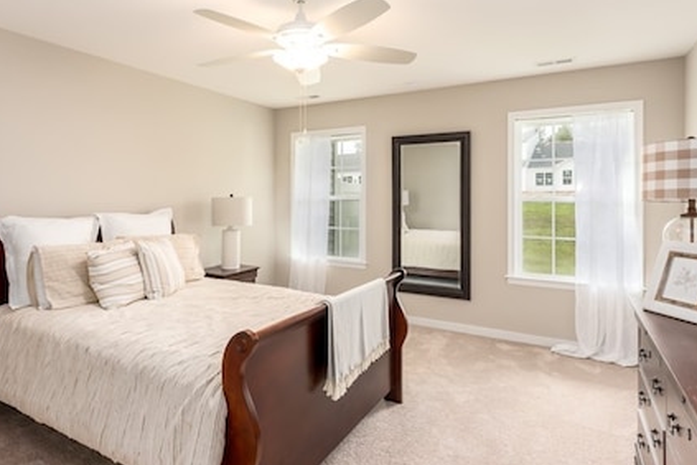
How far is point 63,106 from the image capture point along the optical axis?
3138mm

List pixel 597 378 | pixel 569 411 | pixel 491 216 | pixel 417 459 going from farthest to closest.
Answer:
pixel 491 216, pixel 597 378, pixel 569 411, pixel 417 459

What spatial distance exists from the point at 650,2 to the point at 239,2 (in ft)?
7.89

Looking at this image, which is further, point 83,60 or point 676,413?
point 83,60

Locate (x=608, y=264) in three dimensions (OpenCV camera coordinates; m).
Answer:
(2.21, 0.26, 4.16)

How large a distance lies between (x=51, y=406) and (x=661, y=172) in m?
3.08

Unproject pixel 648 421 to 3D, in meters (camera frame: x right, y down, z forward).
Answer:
(1.25, 0.79, 2.10)

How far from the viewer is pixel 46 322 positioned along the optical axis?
2.29m

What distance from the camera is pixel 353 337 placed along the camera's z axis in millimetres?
2437

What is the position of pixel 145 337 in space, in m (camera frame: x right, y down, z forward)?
(-0.99, 0.51, 2.09)

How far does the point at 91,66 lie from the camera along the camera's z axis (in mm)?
3304

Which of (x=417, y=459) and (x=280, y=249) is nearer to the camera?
(x=417, y=459)

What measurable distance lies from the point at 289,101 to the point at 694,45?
3645 millimetres

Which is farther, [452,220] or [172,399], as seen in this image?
[452,220]

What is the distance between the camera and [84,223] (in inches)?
120

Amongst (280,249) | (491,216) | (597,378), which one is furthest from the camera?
(280,249)

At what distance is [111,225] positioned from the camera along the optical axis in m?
3.22

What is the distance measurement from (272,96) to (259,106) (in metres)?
0.52

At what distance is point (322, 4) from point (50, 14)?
1.72m

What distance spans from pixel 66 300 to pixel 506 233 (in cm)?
381

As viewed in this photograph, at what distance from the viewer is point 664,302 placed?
198 cm

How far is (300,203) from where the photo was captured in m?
5.48

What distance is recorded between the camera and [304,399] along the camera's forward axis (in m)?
2.12
